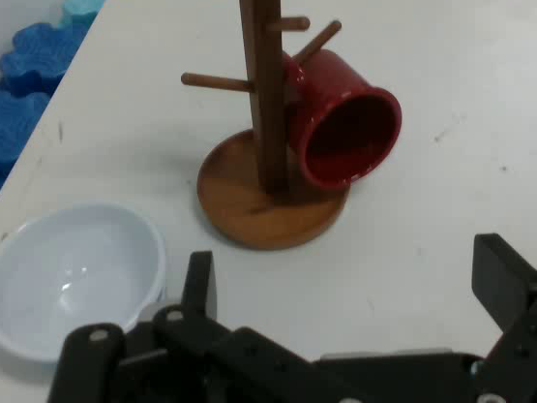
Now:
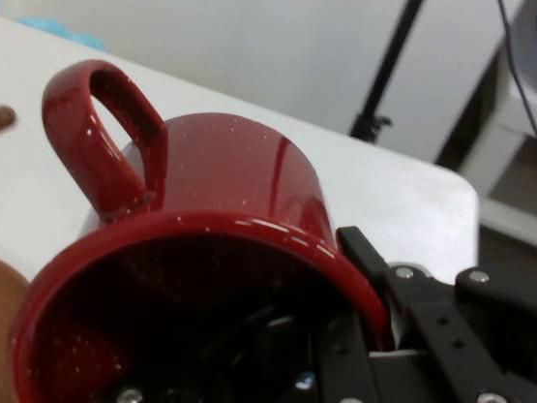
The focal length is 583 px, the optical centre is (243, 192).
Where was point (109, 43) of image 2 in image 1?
out of view
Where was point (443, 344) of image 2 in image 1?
on the gripper
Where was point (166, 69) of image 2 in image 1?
out of view
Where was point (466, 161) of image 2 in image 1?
out of view
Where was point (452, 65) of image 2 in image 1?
out of view
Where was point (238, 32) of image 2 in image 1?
out of view
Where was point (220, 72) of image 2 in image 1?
out of view
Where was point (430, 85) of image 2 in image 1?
out of view
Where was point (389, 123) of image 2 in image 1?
out of view
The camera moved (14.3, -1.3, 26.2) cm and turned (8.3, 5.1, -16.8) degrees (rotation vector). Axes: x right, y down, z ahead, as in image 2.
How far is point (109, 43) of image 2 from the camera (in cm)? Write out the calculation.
In image 1: out of view, so can't triangulate
Depth by eye ≈ 103.2 cm
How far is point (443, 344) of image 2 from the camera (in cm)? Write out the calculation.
In image 1: it moves with the camera, so can't triangulate
Depth by eye ≈ 10.9 cm
